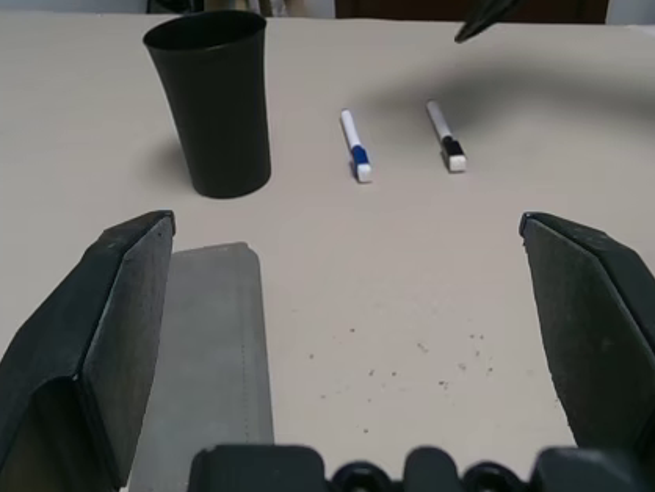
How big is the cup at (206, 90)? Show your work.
Physical size ≈ 12.9 cm
Edge pixels: (204, 13), (210, 196)
Apparent size = √((210 - 204)² + (196 - 13)²) = 183 px
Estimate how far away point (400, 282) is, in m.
0.35
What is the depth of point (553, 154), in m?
0.44
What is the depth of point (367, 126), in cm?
51.1
